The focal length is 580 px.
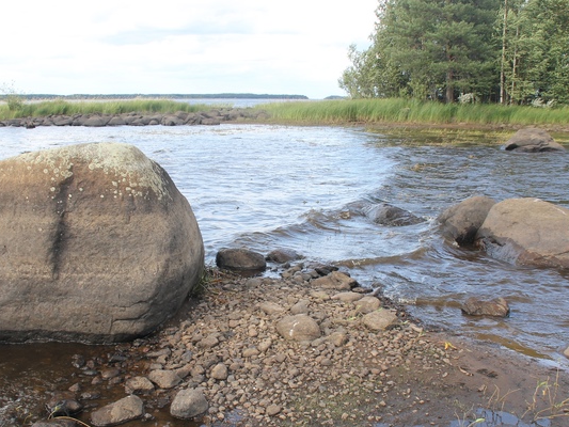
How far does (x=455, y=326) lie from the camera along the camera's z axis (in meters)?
6.87

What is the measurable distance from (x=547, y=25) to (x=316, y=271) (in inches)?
1438

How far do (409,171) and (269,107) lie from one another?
4147 centimetres

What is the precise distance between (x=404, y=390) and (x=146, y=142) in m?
30.6

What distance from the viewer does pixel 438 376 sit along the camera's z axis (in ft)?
18.1

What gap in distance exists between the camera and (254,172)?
68.3 feet

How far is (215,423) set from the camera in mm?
4738

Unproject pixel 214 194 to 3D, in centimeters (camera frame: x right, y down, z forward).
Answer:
(-197, -52, 1601)

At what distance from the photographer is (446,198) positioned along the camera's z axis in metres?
15.3

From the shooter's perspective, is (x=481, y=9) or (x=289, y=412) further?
(x=481, y=9)

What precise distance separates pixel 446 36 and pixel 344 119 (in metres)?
9.89

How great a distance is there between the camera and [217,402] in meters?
4.99

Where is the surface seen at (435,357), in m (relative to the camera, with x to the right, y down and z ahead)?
(1.52, 1.45, 5.85)

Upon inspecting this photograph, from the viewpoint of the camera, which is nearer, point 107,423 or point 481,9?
point 107,423

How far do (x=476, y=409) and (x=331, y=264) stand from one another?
4587 mm

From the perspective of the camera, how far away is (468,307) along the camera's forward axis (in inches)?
288

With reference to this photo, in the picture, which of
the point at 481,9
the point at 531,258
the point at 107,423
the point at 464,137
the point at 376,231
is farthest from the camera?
the point at 481,9

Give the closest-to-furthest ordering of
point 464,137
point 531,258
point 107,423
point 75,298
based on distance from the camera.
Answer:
point 107,423 < point 75,298 < point 531,258 < point 464,137

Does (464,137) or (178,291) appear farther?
(464,137)

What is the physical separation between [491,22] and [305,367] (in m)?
41.4

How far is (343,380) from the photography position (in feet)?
17.6

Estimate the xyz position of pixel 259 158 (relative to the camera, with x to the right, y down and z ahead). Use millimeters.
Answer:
(-1086, -2391, 25277)

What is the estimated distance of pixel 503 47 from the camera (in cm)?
4007
